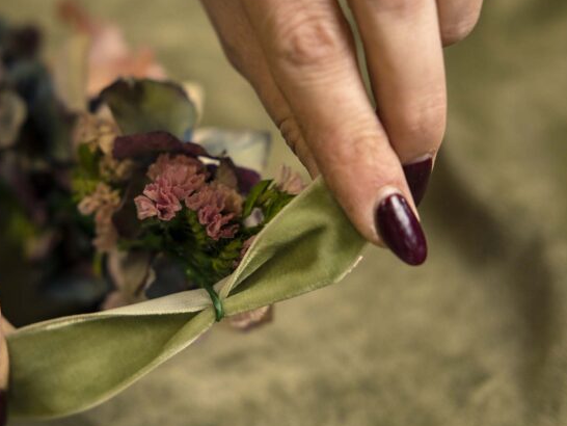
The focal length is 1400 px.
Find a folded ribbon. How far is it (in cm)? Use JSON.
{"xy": [177, 319], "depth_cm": 35.2}
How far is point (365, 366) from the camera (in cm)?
43.7
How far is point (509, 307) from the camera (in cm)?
45.7
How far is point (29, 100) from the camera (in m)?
0.43
